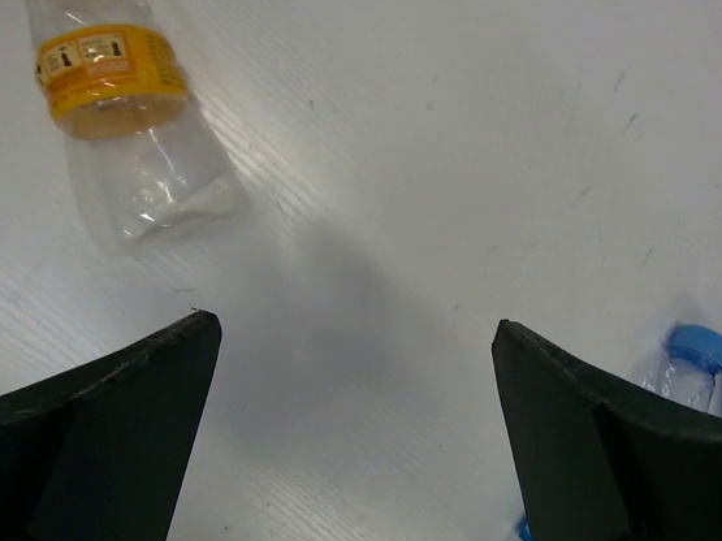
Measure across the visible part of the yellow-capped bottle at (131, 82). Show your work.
Real span: about 5.5 cm
Endpoints: (50, 112), (178, 65)
Span in the image = sqrt((178 - 50)^2 + (112 - 65)^2) = 136 px
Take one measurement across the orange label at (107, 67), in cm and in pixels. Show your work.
Real span: about 5.3 cm
Endpoints: (38, 79), (174, 56)
Span in the image = sqrt((174 - 38)^2 + (79 - 56)^2) = 138 px
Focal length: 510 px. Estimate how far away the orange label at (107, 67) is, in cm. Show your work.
Depth = focal length * real span / span in the image = 510 * 5.3 / 138 = 19.6 cm
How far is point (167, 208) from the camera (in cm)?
25.9
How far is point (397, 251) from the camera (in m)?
0.290
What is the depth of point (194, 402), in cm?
13.3
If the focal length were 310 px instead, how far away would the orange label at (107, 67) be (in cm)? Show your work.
Depth = focal length * real span / span in the image = 310 * 5.3 / 138 = 11.9 cm
